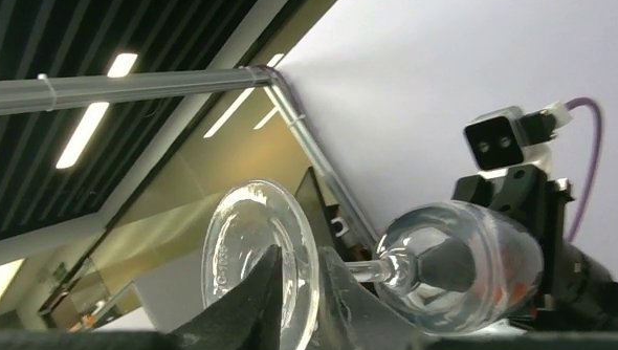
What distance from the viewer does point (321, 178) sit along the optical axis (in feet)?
3.017

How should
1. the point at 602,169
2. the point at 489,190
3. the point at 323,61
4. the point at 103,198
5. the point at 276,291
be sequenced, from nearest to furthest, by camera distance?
the point at 276,291 → the point at 489,190 → the point at 602,169 → the point at 323,61 → the point at 103,198

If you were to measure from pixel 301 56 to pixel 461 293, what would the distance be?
2.569ft

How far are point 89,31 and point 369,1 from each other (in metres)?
1.839

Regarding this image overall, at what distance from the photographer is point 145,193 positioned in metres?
3.963

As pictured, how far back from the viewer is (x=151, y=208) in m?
3.946

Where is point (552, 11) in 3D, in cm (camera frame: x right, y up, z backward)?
(34.6, 23.2, -65.5)

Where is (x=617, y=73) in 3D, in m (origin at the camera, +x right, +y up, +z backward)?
(0.418, 0.137, -0.621)

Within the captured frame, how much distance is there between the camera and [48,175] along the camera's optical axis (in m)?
3.183

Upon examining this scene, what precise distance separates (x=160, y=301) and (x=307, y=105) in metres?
1.659

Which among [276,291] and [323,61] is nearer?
[276,291]

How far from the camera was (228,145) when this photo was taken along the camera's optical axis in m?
3.307

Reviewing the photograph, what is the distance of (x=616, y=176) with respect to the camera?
640 mm

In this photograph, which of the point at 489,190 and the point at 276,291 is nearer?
the point at 276,291

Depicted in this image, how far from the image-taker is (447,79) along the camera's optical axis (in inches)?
29.87

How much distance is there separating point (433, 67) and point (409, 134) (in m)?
0.121

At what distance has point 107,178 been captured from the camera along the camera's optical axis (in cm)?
374.1

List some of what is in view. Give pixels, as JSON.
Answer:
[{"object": "base disc", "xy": [260, 241]}]
